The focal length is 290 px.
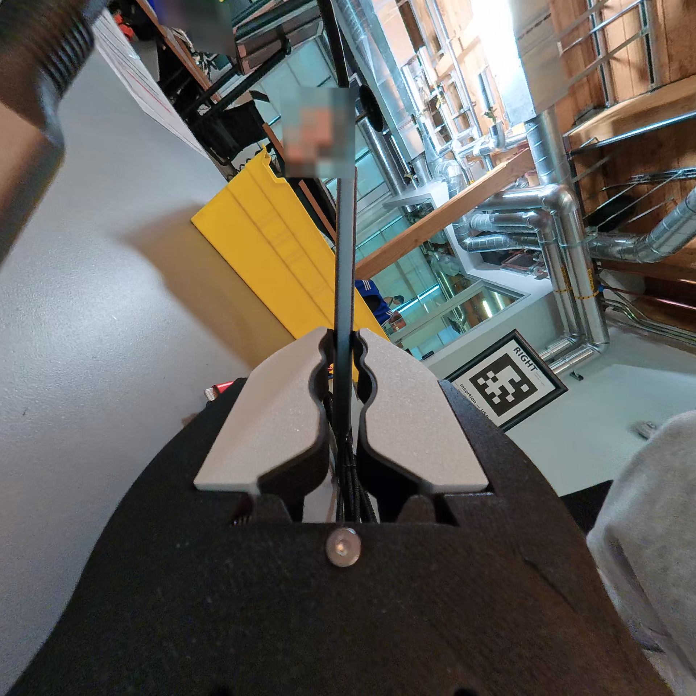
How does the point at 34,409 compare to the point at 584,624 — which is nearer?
the point at 584,624

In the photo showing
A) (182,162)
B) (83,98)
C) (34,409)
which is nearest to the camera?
(34,409)

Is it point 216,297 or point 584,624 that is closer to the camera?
point 584,624

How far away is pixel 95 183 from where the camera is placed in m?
0.18

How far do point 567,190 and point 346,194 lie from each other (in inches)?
113.37

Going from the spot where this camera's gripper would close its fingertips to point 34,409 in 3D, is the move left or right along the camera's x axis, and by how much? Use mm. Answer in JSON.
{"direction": "left", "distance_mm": 94}

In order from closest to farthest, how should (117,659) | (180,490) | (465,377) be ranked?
(117,659) < (180,490) < (465,377)

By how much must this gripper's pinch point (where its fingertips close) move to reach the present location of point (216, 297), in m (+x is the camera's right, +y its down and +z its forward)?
(-0.109, -0.033, 0.100)

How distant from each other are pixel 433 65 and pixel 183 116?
4121mm

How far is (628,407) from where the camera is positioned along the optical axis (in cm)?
240.5

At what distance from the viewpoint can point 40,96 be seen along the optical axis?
0.05m

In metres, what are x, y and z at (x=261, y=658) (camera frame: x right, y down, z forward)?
(-0.012, 0.041, 0.039)

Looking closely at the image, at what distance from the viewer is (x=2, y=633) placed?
0.202 ft

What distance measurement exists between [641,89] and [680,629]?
3577mm

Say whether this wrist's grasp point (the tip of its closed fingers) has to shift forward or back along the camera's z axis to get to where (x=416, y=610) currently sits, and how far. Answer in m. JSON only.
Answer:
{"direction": "back", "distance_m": 0.101}

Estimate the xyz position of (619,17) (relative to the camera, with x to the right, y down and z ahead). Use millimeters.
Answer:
(1948, -2369, 2096)

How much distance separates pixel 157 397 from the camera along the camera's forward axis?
5.23 inches

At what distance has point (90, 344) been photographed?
0.12 meters

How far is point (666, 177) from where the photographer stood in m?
2.34

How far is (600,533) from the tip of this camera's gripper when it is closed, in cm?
29.6

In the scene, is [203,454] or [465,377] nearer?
[203,454]

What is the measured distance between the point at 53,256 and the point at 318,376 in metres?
0.13

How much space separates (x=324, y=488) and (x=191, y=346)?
0.14 metres

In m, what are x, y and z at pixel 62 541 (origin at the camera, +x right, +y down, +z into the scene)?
(-0.076, 0.052, 0.078)

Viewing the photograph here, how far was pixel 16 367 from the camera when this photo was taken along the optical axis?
0.09 meters

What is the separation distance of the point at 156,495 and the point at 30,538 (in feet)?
0.14

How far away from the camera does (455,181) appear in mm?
3698
